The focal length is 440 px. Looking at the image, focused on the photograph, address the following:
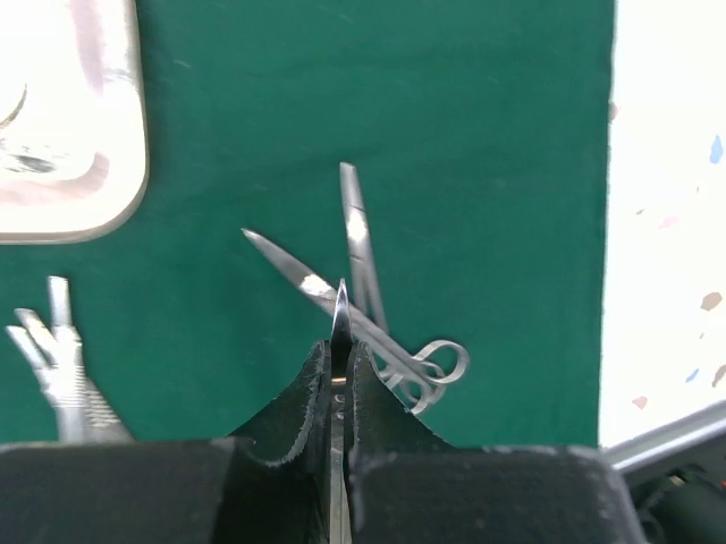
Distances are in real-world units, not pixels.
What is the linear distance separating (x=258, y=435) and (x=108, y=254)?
146 mm

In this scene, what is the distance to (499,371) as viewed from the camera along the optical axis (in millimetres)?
255

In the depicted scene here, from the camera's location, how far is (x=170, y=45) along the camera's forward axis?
16.2cm

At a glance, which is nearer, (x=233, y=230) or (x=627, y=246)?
(x=233, y=230)

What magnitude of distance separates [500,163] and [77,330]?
0.21m

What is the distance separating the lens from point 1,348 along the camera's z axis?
18.8 centimetres

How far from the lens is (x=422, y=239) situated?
0.702 feet

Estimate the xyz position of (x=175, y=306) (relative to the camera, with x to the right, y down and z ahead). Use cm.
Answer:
(-8.8, 1.4, 19.8)

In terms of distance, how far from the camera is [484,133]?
7.93 inches

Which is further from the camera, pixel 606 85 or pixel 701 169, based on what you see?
pixel 701 169

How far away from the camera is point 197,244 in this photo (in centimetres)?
19.0

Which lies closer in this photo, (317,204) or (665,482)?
(317,204)

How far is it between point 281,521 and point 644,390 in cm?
31.6

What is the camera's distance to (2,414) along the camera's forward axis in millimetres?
199

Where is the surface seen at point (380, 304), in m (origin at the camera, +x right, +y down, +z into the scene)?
(0.005, 0.014, 0.222)

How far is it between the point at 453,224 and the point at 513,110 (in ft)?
0.19

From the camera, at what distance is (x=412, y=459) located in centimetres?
3.3

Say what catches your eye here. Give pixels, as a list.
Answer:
- slim ring-handled steel instrument (369, 333)
